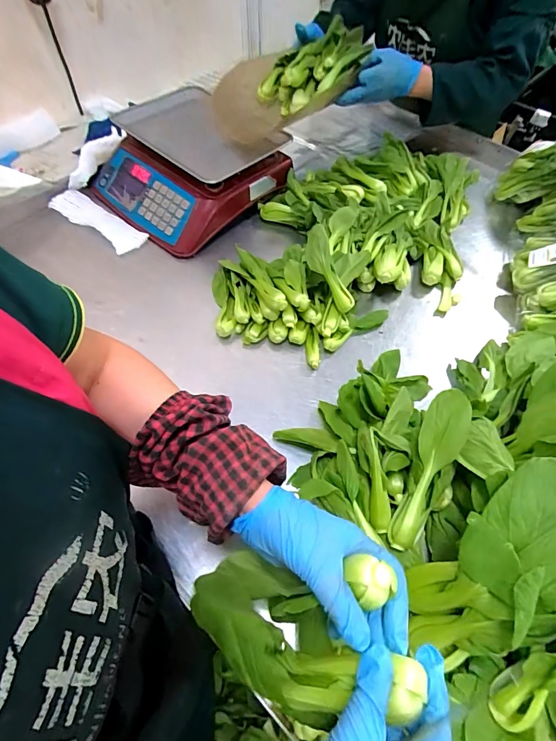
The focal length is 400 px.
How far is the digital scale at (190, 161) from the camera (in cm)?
86.2
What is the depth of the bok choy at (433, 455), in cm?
48.1
